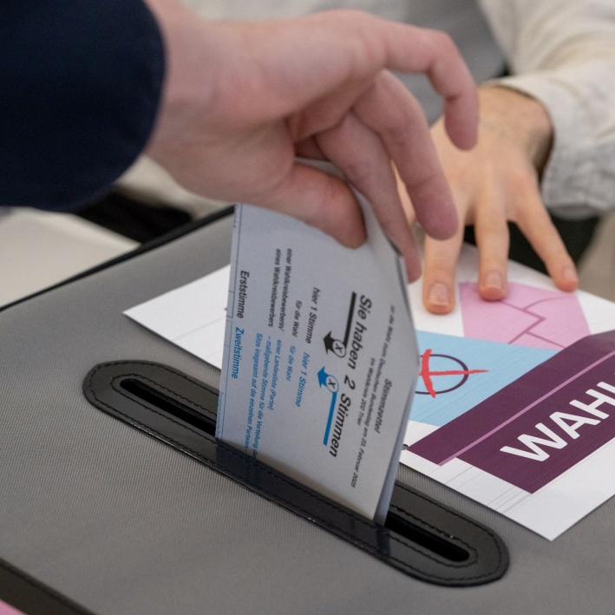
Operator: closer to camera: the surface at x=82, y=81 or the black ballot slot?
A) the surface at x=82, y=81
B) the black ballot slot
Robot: A
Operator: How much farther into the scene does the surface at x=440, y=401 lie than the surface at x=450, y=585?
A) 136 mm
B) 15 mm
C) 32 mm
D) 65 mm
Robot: A
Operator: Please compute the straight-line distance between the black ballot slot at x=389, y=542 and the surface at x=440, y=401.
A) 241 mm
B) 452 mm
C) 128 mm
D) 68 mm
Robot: C
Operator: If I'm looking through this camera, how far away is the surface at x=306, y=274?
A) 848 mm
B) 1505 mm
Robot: A
